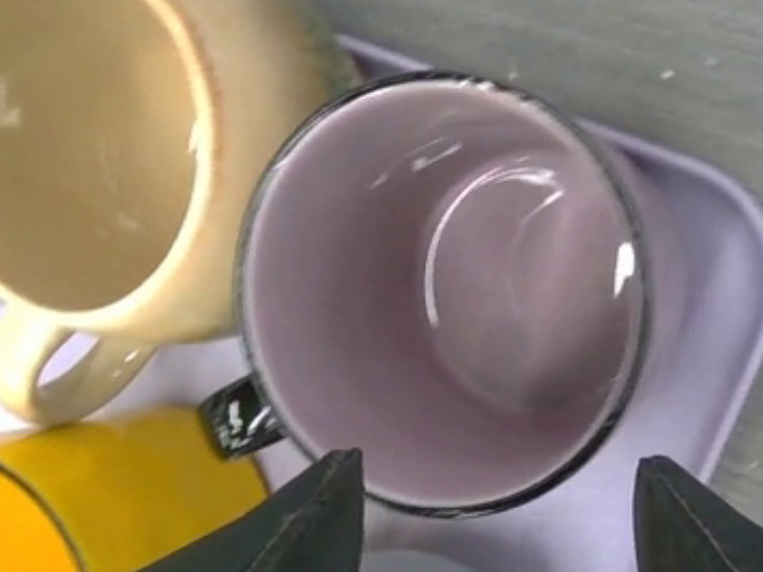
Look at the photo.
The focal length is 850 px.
Give the lateral move that would center the gripper on the tan cup at 117,80. Reply in plain English.
=> Maybe 0.103 metres to the left.
Which way is the mauve cup at 461,269 from the fingertips, left or right, and how far? Reply in plain English.
=> About 0.012 metres to the left, I think.
how far do I still have to push forward to be even with the mauve cup at 461,269
Reply in plain English.
=> Roughly 0.098 metres ahead of the tips.
